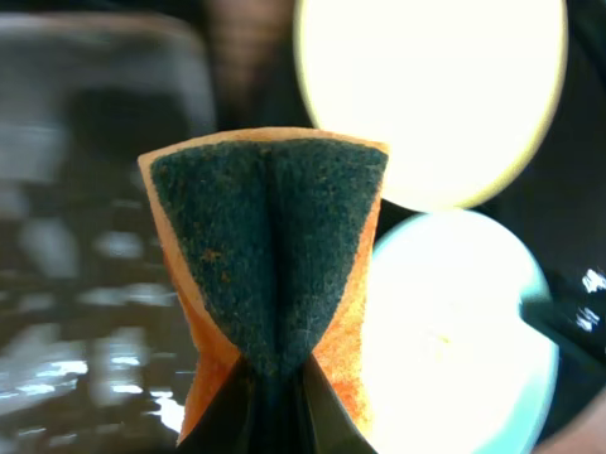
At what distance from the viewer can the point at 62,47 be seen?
7.52 inches

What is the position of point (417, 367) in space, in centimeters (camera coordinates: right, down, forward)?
(7.5, 9.4, 27.7)

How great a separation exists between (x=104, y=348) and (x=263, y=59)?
0.180 m

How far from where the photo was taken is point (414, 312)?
27.3 cm

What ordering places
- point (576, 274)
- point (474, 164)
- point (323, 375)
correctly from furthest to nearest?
point (576, 274), point (474, 164), point (323, 375)

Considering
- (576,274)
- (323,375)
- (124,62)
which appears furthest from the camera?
(576,274)

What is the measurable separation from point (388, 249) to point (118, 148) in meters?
0.164

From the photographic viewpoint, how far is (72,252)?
20.1 cm

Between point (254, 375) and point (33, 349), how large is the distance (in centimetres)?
17.7

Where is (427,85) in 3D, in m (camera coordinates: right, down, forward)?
(0.077, -0.088, 0.260)

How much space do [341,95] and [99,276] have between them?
0.534 feet

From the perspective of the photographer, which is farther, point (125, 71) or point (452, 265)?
point (452, 265)

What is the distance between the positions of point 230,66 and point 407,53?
4.17 inches

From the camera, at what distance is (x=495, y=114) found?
0.918ft

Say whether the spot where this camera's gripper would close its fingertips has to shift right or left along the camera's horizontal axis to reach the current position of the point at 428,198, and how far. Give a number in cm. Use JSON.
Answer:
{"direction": "right", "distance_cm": 8.5}

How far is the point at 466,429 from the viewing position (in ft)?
0.987

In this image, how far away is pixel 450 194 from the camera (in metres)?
0.267

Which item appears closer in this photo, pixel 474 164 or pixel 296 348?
pixel 296 348

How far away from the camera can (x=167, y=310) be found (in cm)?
22.0

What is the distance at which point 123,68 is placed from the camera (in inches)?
7.96

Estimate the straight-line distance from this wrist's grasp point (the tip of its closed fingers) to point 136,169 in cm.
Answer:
15.2

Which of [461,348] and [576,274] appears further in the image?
[576,274]

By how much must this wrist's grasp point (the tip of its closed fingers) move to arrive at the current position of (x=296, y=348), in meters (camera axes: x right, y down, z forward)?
(0.006, -0.009, -0.012)

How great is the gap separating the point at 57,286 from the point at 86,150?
0.071 meters

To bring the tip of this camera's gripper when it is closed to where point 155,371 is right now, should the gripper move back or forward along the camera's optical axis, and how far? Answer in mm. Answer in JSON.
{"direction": "forward", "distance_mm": 126}

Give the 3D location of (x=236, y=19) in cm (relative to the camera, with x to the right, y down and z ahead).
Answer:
(-3.7, -11.5, 22.4)

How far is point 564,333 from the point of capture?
28.6 cm
